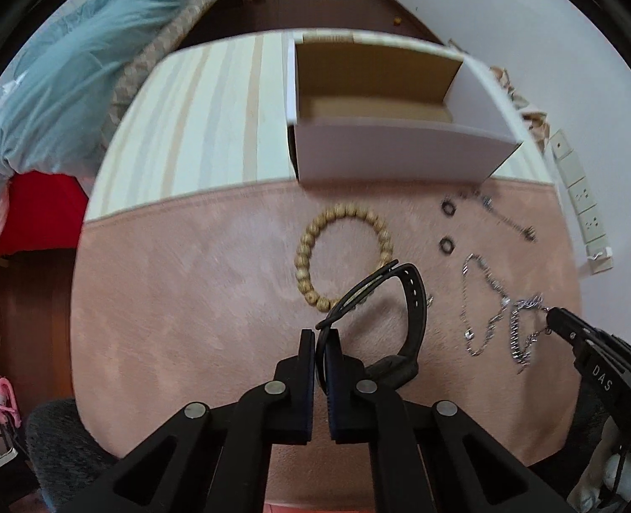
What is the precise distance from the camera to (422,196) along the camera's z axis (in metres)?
0.204

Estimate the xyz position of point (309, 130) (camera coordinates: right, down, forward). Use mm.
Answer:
(-4, -78, 146)

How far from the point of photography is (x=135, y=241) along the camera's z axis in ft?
0.632

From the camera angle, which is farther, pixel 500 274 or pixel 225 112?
pixel 225 112

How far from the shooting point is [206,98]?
24.2cm

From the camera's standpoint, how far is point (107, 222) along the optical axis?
0.198 m

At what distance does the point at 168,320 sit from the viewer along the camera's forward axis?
0.174 m

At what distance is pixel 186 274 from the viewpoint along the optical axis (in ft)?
0.606

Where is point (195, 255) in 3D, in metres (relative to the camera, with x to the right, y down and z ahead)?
(-0.095, -0.002, 0.189)

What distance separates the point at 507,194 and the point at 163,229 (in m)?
0.334

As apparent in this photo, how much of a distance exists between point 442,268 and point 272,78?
0.896 feet

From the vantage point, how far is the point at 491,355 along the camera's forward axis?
16.6 centimetres

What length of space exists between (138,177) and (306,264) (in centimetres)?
19.9

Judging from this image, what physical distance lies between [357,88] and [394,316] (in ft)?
0.746

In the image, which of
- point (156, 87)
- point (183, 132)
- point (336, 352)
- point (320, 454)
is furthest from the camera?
point (156, 87)

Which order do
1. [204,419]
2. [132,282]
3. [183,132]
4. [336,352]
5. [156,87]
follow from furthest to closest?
[156,87], [183,132], [132,282], [336,352], [204,419]

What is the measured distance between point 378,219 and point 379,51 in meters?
0.167

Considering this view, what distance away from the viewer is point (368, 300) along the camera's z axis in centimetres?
18.0

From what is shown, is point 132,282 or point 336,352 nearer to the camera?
point 336,352

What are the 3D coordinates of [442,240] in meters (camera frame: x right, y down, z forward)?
(0.103, -0.014, 0.192)

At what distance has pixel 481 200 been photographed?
20.5 centimetres

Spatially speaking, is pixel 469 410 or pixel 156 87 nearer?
pixel 469 410

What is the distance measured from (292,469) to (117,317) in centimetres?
19.1
